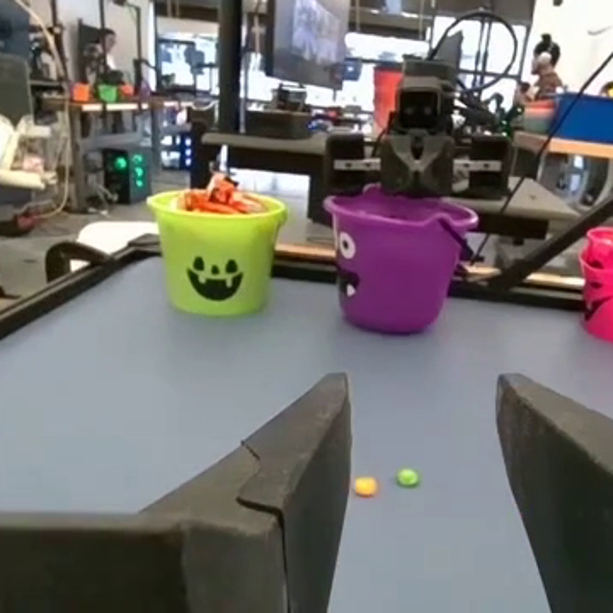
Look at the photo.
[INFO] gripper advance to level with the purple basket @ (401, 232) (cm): 43.5
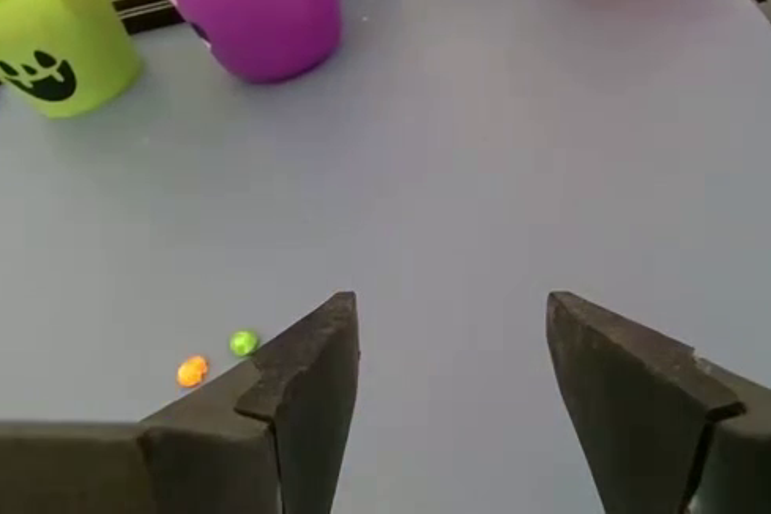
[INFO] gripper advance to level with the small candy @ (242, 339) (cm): 14.1
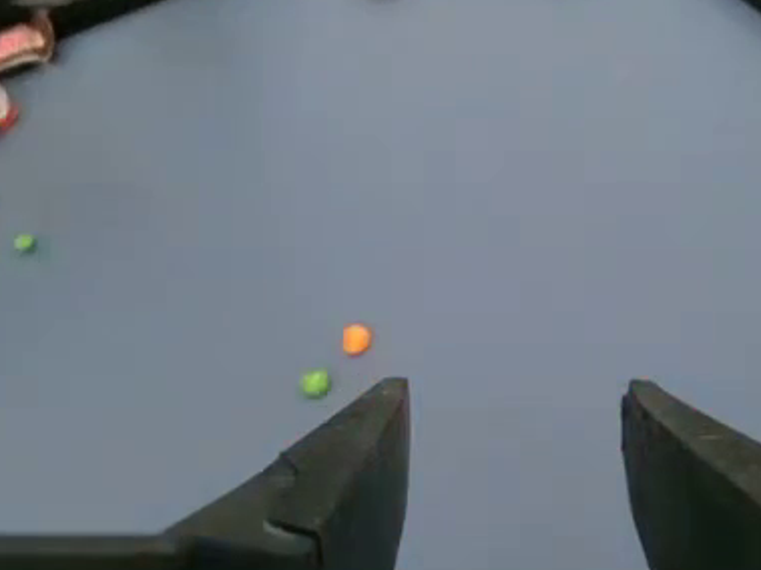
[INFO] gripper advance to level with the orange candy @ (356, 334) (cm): 22.5
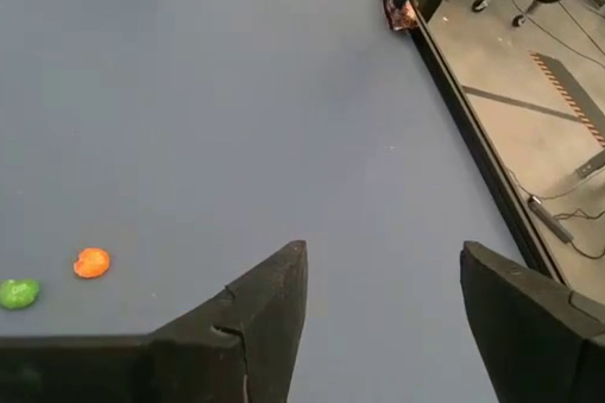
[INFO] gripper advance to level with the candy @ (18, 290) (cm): 5.5
